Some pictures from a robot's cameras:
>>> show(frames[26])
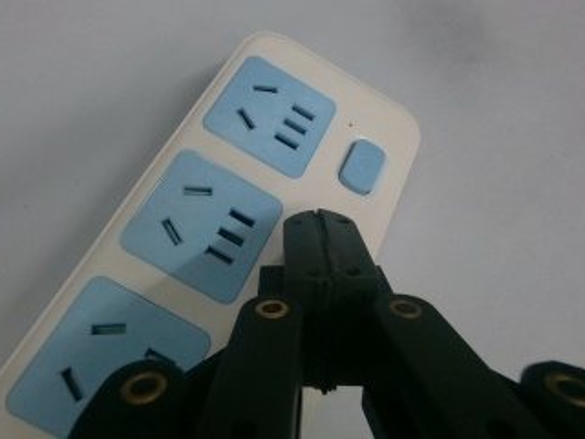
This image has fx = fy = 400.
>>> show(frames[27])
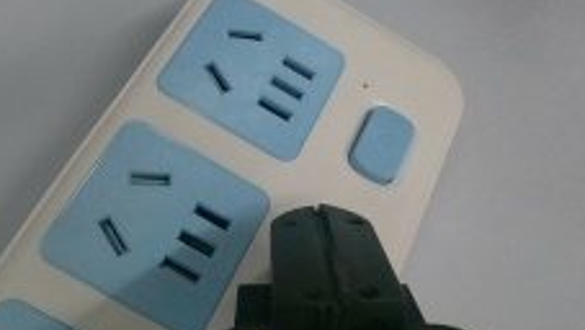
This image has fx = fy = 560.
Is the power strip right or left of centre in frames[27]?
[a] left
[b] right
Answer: [a] left
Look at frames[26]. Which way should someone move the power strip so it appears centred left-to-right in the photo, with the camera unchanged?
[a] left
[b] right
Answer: [b] right
